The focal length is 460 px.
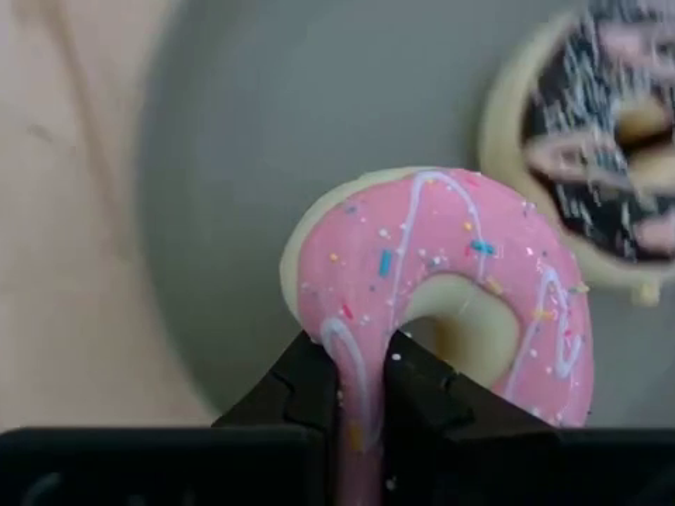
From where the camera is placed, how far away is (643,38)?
0.401ft

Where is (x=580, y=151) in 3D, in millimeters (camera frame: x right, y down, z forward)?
(62, -26, 122)

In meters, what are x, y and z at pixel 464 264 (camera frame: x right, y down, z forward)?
(0.026, 0.003, 0.097)

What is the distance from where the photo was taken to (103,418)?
5.16 inches

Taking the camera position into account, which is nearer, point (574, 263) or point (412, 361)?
point (412, 361)

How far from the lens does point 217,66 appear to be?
0.14m

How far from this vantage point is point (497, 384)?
0.338 feet

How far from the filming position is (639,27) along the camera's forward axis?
0.402 ft

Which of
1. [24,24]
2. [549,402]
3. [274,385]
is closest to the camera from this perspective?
[274,385]

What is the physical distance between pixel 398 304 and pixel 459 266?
0.64 inches

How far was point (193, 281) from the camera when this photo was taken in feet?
0.45

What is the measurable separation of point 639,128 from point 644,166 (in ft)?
0.03

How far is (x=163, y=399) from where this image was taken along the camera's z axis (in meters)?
0.14

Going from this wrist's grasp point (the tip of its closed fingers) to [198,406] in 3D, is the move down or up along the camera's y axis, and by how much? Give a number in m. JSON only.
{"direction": "down", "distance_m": 0.029}

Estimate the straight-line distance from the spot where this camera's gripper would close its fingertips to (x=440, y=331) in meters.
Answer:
0.02

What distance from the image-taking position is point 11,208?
0.413 ft

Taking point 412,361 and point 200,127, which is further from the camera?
point 200,127

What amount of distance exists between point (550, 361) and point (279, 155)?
91 millimetres

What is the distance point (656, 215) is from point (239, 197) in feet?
0.37

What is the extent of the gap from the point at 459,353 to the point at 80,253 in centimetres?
10.9

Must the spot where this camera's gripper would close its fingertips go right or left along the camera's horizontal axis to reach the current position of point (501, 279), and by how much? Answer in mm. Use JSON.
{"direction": "right", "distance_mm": 33}

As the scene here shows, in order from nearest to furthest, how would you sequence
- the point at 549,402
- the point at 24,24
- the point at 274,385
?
the point at 274,385, the point at 549,402, the point at 24,24

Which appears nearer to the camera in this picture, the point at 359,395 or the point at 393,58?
the point at 359,395

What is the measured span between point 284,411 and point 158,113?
10.7 cm

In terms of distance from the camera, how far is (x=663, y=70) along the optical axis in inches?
4.86

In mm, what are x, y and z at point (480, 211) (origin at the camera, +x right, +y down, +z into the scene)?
(31, -9, 101)

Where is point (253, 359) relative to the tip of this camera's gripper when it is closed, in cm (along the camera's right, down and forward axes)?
(-2.8, 1.4, 2.9)
